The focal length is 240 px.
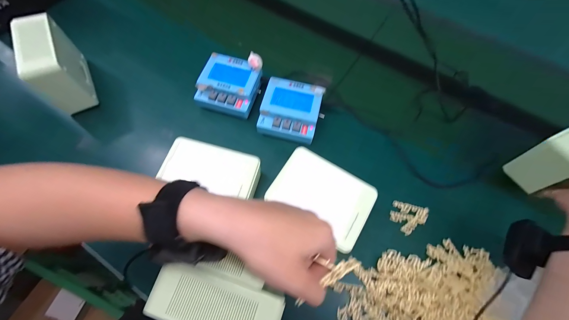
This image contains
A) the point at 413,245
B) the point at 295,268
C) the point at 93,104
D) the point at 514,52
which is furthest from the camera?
the point at 514,52

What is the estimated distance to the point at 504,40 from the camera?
2.457ft

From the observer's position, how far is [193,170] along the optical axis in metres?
0.36

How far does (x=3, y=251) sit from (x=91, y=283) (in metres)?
0.65

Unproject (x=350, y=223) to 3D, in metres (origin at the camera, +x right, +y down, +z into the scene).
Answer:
(0.092, 0.089, 0.334)

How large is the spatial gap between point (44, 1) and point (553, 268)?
1.01 meters

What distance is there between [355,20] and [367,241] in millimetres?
888

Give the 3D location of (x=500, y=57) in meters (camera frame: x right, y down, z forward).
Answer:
(0.675, -0.319, 0.752)

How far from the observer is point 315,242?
0.668ft

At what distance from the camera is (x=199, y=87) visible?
43.8 cm

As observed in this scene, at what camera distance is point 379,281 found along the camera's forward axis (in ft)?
1.12

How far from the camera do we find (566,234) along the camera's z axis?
0.900 ft

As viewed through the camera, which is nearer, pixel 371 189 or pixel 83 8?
pixel 371 189

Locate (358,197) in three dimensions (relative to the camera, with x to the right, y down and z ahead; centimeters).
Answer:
(10.7, 5.4, 34.9)

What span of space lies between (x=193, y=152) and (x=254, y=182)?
0.10 m

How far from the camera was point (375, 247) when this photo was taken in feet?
1.20

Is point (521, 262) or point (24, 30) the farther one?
point (24, 30)

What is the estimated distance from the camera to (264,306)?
24.8cm

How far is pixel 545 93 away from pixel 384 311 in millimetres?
734

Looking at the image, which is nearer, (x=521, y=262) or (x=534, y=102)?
(x=521, y=262)

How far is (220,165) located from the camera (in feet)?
1.19

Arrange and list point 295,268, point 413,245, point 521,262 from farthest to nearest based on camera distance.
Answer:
1. point 413,245
2. point 521,262
3. point 295,268

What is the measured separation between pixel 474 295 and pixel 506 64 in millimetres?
753
